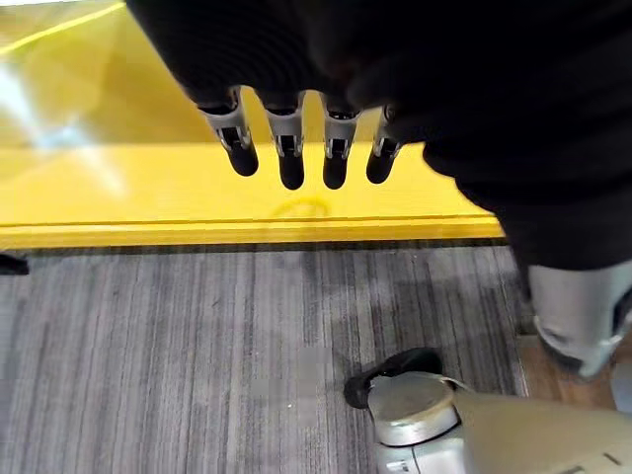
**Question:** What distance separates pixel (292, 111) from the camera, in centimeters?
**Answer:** 10.6

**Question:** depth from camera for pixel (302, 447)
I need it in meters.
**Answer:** 0.516

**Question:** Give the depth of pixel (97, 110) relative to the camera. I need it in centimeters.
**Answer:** 44.7

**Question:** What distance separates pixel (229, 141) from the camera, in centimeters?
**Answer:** 13.8

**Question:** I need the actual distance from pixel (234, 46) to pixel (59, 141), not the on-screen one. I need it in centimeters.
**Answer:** 52.4

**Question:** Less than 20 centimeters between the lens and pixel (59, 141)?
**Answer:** no

